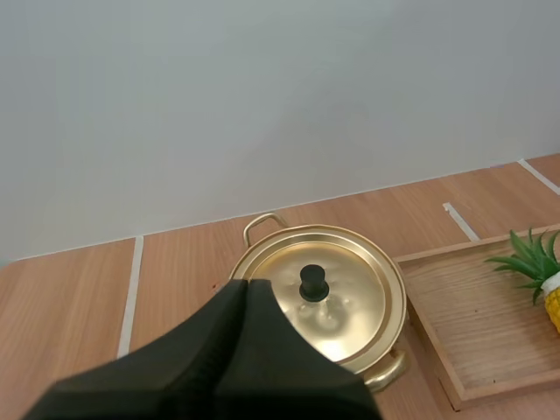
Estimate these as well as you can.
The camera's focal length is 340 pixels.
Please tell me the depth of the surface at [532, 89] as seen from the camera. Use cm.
47.6 centimetres
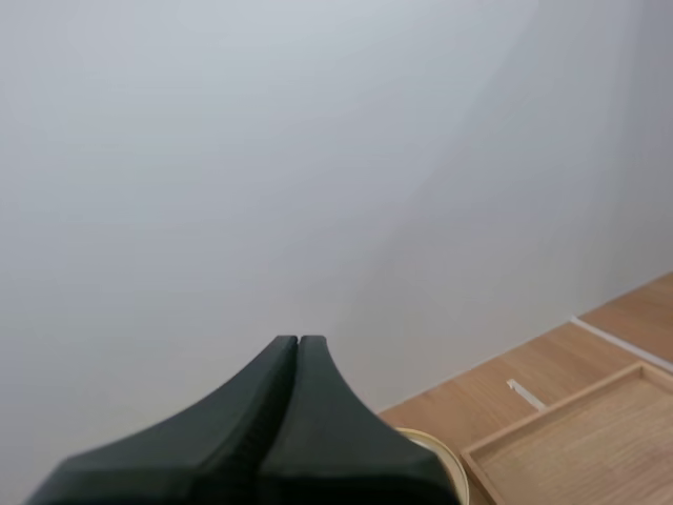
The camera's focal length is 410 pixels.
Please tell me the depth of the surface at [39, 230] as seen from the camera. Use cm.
43.0 centimetres
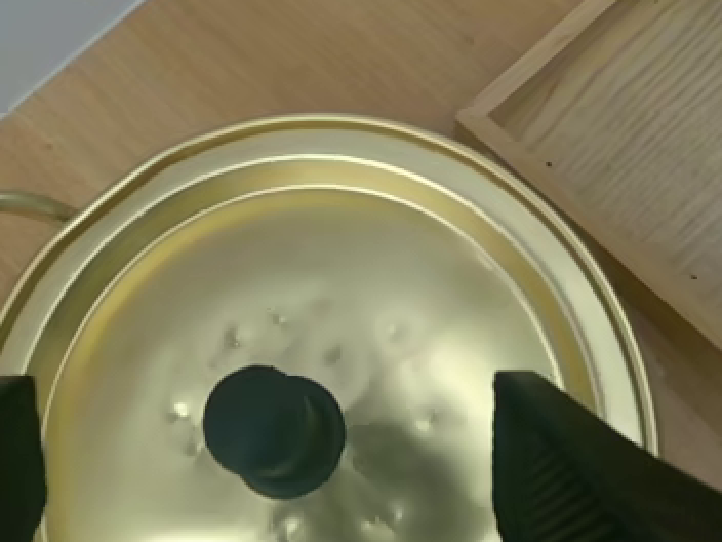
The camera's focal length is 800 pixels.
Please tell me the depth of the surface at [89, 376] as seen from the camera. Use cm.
20.8 centimetres
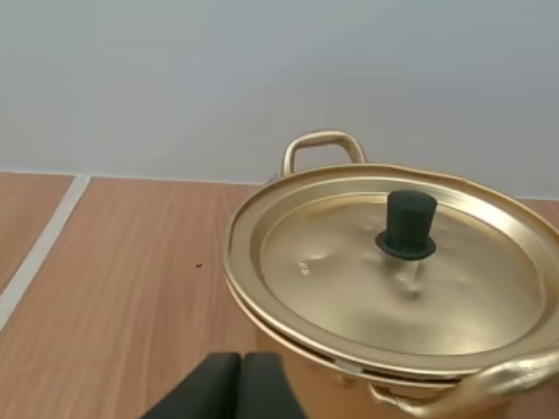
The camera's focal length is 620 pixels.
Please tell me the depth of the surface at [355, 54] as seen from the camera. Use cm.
44.3 centimetres
